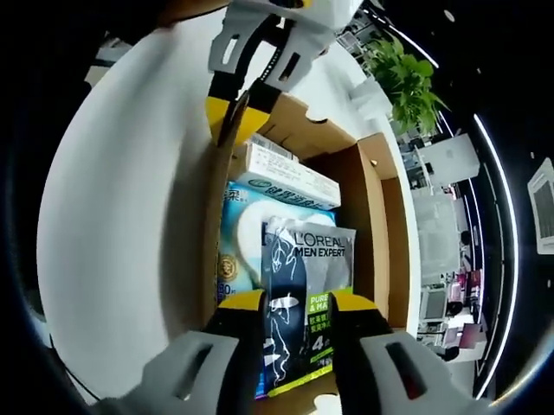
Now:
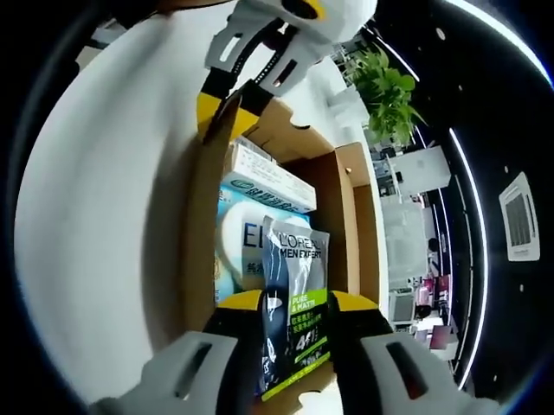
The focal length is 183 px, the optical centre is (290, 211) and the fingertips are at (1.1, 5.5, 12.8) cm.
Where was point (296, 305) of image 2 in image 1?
[315, 305]
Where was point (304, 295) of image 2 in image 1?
[324, 294]
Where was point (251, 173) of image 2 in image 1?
[267, 171]
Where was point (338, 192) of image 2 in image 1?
[363, 186]
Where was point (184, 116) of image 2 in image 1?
[198, 120]
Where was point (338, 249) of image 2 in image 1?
[366, 246]
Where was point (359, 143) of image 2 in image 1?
[382, 133]
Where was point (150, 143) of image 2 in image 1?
[165, 150]
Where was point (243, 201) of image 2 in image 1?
[261, 201]
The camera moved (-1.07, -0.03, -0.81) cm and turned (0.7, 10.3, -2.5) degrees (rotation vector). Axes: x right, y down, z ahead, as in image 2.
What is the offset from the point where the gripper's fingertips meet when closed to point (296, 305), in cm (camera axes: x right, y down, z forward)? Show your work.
Match in image 1: (315, 305)
Lens distortion: too large to triangulate
Estimated depth ≈ 14.4 cm
Right of the camera ≈ 0.5 cm
Down from the camera ≈ 8.2 cm
From the fingertips = (right, down, depth) - fingertips = (0.5, 8.2, 14.4) - (1.1, 5.5, 12.8) = (-0.6, 2.7, 1.6) cm
Between the fingers? no
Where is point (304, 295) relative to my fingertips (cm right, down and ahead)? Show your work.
Match in image 1: (324, 294)
Lens distortion: too large to triangulate
Estimated depth ≈ 15.5 cm
Right of the camera ≈ 1.3 cm
Down from the camera ≈ 7.7 cm
From the fingertips = (right, down, depth) - fingertips = (1.3, 7.7, 15.5) - (1.1, 5.5, 12.8) = (0.2, 2.2, 2.7) cm
Between the fingers? no
